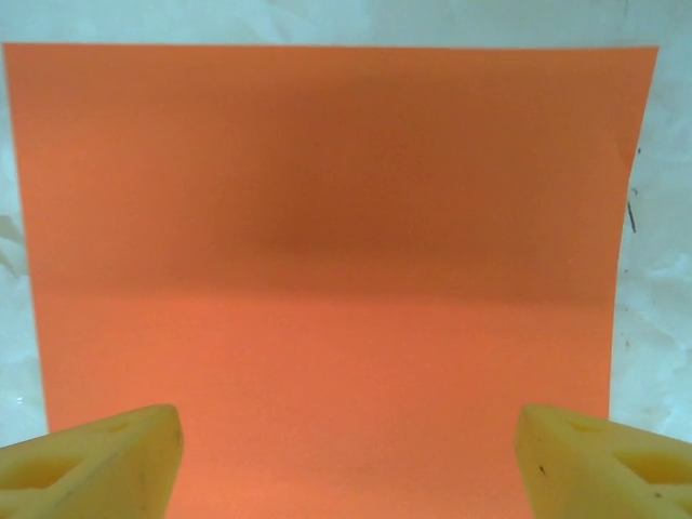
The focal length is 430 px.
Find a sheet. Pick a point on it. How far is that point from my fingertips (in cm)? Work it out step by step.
Where the fingertips would meet: at (349, 424), depth ≈ 9.3 cm
Sheet: at (325, 216), depth ≈ 13.2 cm
Forward = object depth − fingertip depth = 13.2 − 9.3 = 3.9 cm
Right of the fingertips ≈ -0.7 cm
Down from the fingertips ≈ -5.0 cm
Distance = √(forward² + right² + down²) = √(3.9² + (-0.7)² + (-5.0)²) = 6.4 cm
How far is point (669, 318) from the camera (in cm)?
13.6
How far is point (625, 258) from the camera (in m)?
0.13
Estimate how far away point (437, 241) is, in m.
0.13
